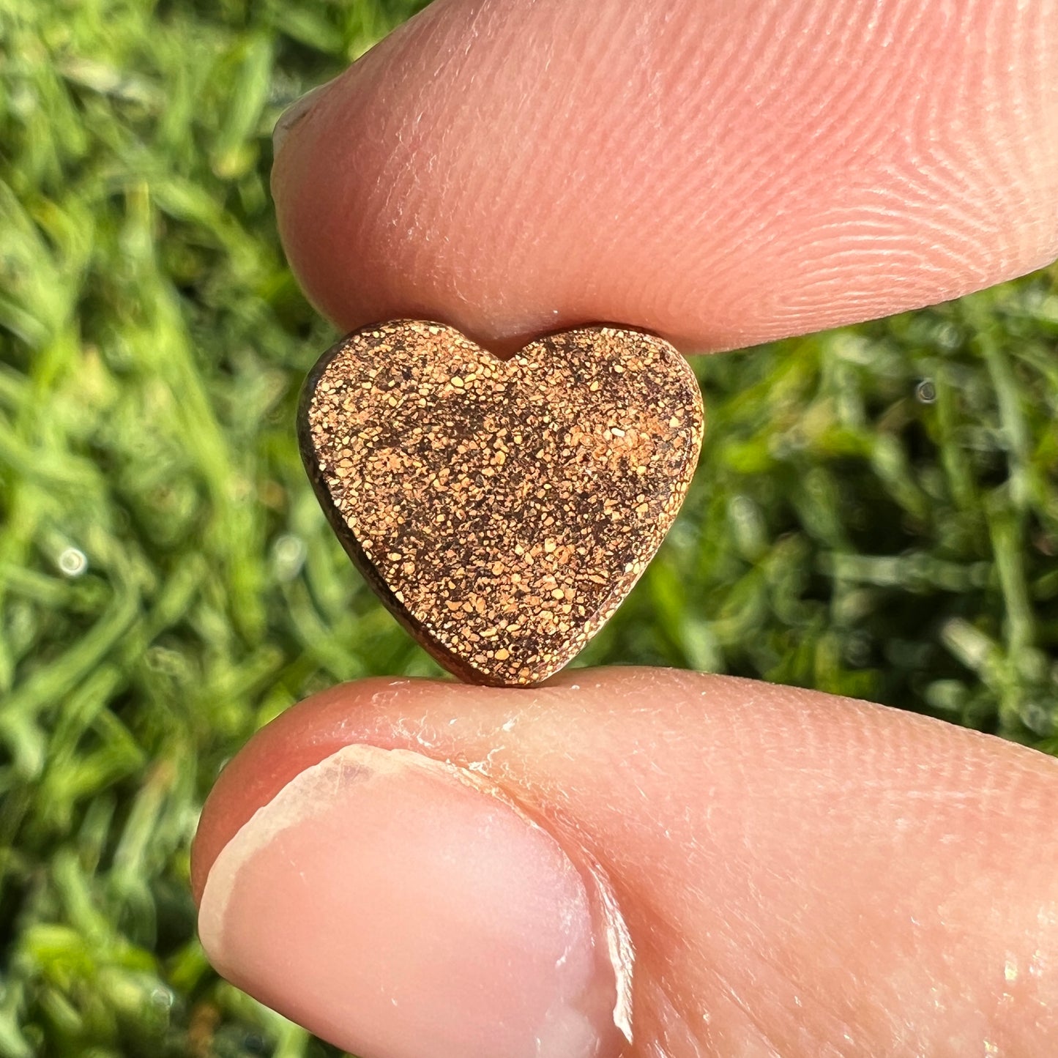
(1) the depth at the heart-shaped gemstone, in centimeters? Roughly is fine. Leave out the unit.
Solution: 6
